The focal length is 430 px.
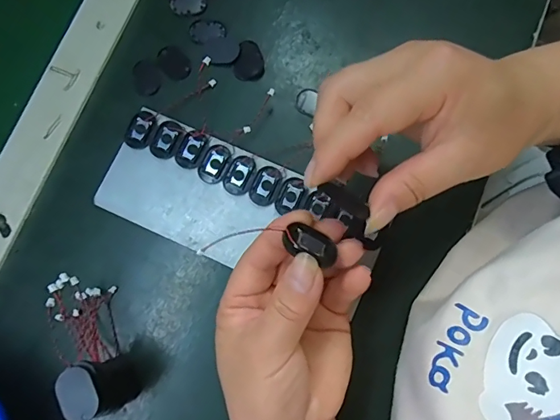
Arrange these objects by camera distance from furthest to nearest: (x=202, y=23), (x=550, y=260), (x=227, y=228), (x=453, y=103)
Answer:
(x=202, y=23)
(x=227, y=228)
(x=550, y=260)
(x=453, y=103)

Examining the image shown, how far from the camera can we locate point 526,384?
0.657 ft

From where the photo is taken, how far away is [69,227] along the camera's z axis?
1.006 feet

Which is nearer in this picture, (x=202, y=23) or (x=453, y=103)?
(x=453, y=103)

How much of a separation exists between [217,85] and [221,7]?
6.6cm

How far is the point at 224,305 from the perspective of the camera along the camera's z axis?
23.5 cm

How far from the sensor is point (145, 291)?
300mm

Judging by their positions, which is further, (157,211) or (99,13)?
(99,13)

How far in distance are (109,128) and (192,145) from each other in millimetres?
66

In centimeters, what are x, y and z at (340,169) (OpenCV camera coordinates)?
(2.7, -1.8, 19.7)

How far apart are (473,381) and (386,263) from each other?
0.111 metres

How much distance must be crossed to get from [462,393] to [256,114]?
0.221m

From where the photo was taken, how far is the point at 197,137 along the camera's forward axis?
31.1cm

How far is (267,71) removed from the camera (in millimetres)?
327

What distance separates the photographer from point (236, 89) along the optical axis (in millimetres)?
324

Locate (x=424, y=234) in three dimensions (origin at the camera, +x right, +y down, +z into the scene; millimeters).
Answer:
(103, 17, 307)

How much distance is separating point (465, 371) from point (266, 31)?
0.879ft

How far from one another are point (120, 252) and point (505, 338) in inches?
9.52

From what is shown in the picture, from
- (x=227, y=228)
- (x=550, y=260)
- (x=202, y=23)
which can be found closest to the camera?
(x=550, y=260)

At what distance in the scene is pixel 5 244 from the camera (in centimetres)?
30.8

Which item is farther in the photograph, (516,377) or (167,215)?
(167,215)

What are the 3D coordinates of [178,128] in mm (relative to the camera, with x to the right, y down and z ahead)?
(-73, -59, 313)

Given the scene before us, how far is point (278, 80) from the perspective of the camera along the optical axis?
1.069 ft
